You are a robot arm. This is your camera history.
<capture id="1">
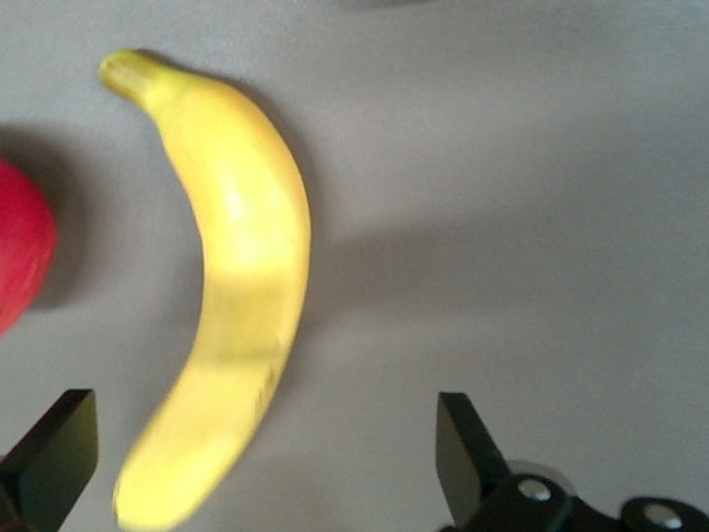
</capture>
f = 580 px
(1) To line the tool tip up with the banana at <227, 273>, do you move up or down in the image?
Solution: up
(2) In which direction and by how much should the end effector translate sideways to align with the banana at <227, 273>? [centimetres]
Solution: left by 1.5 centimetres
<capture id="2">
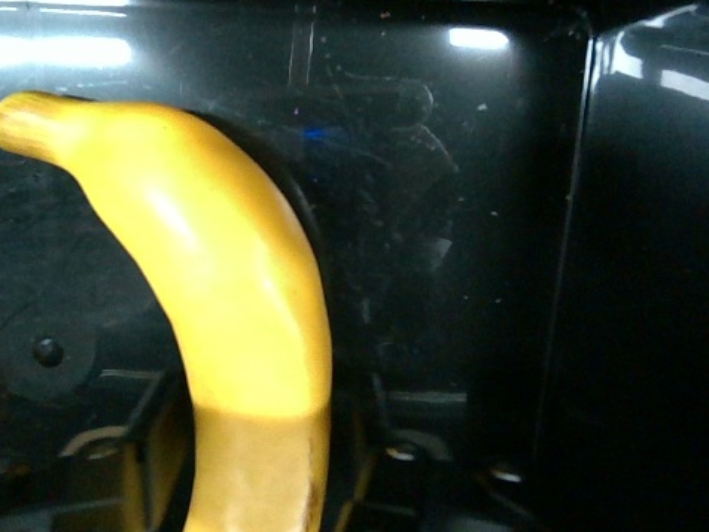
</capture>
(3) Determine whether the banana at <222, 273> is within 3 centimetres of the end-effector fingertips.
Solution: no
